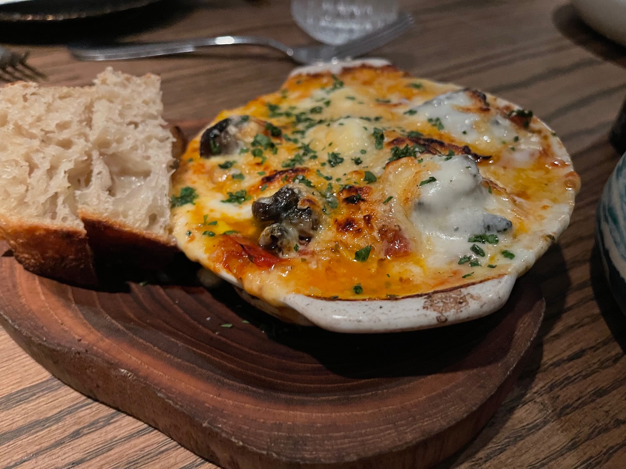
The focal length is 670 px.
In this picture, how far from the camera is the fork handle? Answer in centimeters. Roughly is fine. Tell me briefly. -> About 41cm.
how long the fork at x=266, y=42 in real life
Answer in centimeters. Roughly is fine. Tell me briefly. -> It measures roughly 21cm.
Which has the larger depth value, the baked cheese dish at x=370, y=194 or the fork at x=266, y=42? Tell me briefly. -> I'd go with the fork.
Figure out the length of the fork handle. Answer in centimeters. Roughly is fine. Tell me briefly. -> around 14cm
